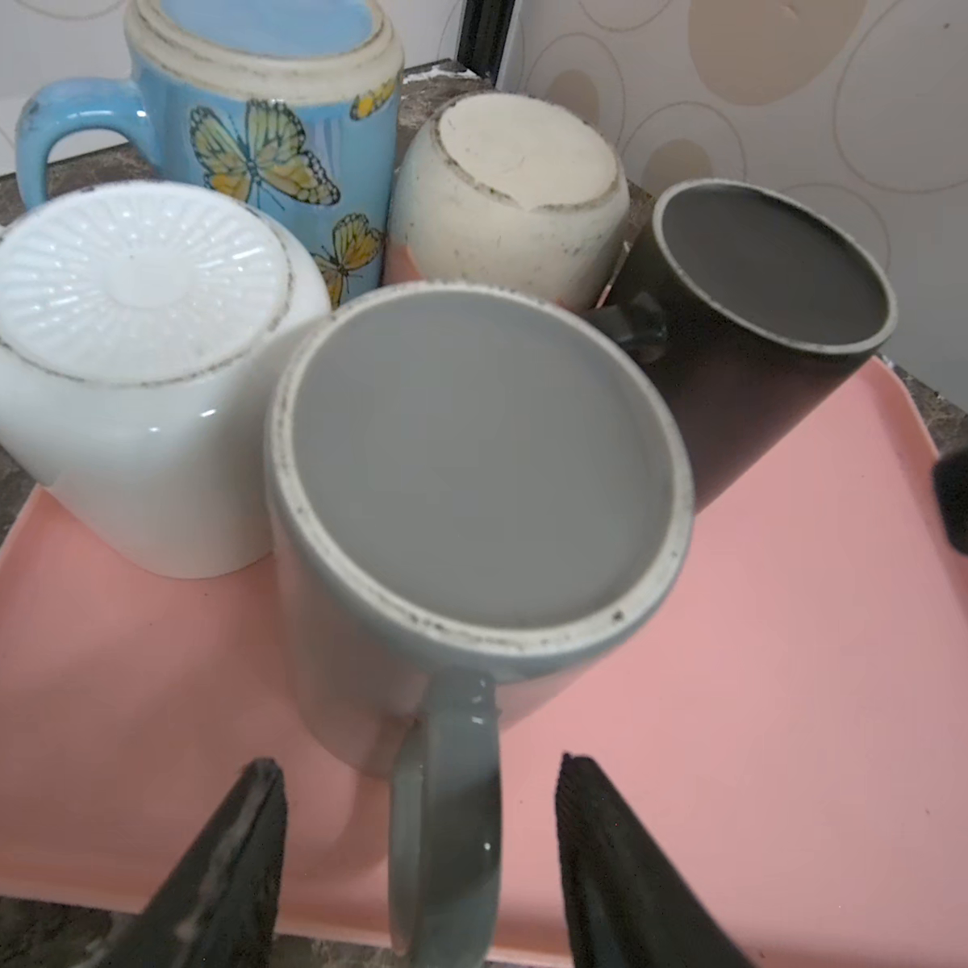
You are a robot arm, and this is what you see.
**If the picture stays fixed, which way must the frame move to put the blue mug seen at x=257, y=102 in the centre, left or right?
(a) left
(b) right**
a

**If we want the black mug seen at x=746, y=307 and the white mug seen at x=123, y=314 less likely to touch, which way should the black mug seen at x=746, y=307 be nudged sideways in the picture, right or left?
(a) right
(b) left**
a

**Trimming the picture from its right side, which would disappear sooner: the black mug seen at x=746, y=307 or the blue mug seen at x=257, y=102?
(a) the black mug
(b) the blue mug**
a

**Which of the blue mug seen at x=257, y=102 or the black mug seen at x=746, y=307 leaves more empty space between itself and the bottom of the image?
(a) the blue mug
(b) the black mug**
a

